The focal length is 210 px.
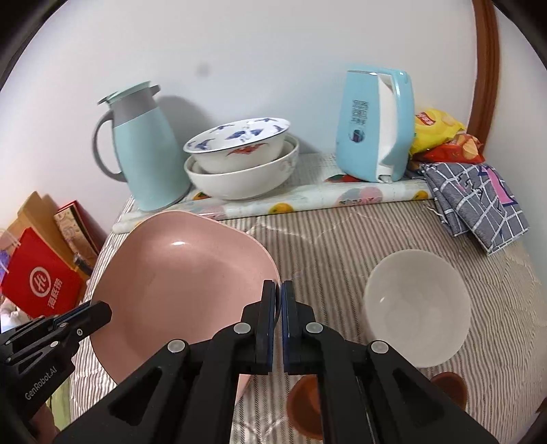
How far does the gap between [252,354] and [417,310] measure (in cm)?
22.4

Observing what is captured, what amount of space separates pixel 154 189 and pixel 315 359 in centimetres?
37.7

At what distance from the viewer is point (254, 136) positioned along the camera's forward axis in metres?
0.388

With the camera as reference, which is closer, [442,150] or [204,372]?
[204,372]

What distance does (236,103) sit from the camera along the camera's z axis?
1.180 feet

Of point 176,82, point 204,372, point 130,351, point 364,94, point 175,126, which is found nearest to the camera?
point 204,372

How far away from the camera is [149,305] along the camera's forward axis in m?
0.147

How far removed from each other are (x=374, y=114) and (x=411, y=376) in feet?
1.098

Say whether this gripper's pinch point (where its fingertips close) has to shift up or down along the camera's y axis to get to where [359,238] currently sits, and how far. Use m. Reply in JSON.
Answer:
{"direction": "up", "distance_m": 0.029}

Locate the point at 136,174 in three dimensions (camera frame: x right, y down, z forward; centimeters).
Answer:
(-24.9, -10.3, 30.0)

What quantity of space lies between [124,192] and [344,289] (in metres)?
0.583

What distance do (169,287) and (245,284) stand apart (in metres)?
0.068

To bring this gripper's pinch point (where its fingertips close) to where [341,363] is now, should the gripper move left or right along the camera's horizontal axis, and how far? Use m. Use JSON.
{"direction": "right", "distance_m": 0.020}

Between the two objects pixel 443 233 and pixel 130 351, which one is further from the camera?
pixel 443 233

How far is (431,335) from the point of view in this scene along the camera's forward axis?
16.9 centimetres

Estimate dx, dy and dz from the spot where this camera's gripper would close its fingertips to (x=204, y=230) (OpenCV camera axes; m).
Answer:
(-0.060, -0.038, 0.032)

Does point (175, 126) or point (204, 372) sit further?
point (175, 126)

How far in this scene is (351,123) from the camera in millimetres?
300

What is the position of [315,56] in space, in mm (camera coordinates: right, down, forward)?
(73, -341, 295)

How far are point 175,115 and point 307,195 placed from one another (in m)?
0.325

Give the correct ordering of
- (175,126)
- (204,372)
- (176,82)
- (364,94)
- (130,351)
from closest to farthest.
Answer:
1. (204,372)
2. (130,351)
3. (364,94)
4. (176,82)
5. (175,126)

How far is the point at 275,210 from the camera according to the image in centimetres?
31.3

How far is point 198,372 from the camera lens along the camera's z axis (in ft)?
0.204

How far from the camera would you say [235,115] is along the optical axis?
376 mm

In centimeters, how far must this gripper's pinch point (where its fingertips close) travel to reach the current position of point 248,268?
3.4

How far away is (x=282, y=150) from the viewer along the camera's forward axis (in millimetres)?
336

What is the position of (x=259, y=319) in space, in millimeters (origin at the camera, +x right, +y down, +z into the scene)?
(-8, 37, 83)
